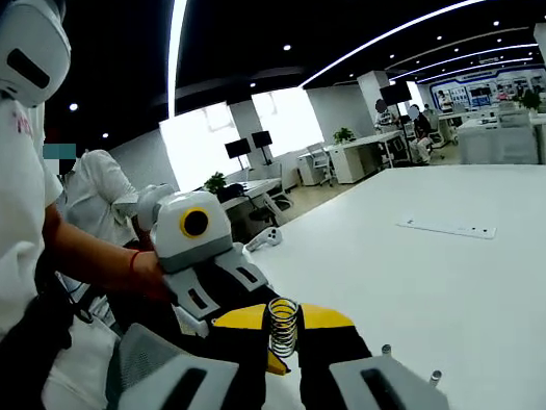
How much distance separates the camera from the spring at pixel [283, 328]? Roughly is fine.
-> 0.1 m
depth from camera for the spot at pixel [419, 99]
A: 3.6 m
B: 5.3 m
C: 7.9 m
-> B
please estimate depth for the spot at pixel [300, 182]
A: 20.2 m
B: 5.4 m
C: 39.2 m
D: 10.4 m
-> B
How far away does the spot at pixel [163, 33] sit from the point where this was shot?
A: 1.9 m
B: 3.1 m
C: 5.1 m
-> A
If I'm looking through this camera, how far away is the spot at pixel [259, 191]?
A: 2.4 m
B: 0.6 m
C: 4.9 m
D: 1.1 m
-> A
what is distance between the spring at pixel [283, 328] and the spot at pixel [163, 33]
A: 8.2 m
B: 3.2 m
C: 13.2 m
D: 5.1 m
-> B
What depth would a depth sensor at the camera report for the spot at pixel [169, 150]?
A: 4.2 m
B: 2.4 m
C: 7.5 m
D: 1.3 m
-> A
